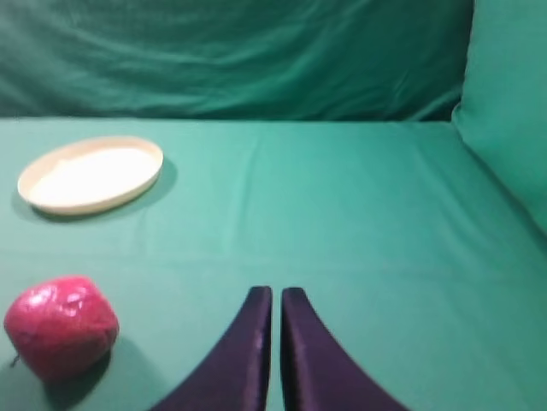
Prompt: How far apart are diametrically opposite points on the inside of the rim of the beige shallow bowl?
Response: 178 mm

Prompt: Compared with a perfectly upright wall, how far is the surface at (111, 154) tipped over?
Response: 86°

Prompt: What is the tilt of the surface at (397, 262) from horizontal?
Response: 0°

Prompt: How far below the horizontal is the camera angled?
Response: 36°

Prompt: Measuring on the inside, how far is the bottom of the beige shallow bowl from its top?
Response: 18 mm

